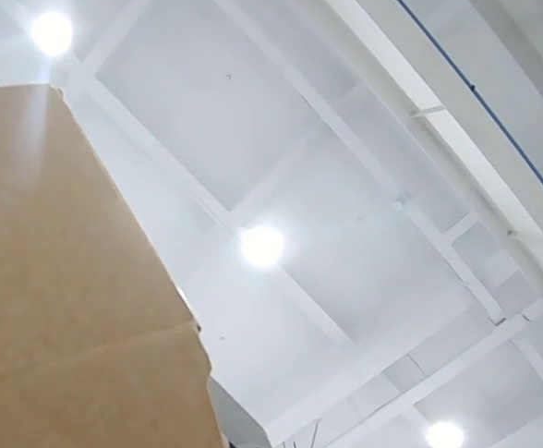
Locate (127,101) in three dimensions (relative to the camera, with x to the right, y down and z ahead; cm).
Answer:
(-203.9, -178.6, 654.9)

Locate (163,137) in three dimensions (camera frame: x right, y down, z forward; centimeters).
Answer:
(-152.8, -126.0, 658.1)

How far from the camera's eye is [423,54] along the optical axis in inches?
193.72

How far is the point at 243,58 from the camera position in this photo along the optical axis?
6.454 metres

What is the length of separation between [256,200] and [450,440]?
4.321 meters

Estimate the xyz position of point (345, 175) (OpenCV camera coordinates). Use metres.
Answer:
(0.946, -0.613, 6.509)

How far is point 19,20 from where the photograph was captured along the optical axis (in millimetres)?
6324

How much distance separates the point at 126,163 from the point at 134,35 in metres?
1.685

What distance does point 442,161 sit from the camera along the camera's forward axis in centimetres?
589.4

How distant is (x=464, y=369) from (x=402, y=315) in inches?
41.85

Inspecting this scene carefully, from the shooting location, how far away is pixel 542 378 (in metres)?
6.263

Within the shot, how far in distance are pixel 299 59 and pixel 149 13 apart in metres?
2.116

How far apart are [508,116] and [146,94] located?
4.430 meters

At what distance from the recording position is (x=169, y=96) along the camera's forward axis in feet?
21.445

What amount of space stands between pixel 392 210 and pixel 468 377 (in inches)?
96.95

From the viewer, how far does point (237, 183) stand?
660.2 cm

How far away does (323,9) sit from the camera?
18.752 ft

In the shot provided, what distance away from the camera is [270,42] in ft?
20.989
